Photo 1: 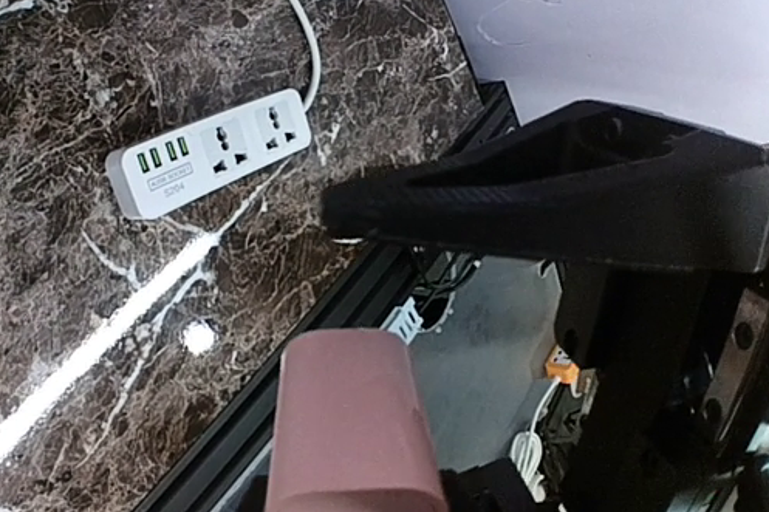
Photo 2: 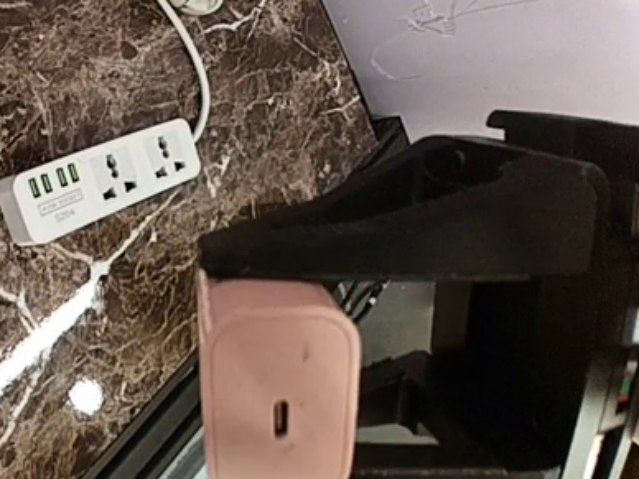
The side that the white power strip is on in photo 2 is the left.
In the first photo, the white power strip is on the left.
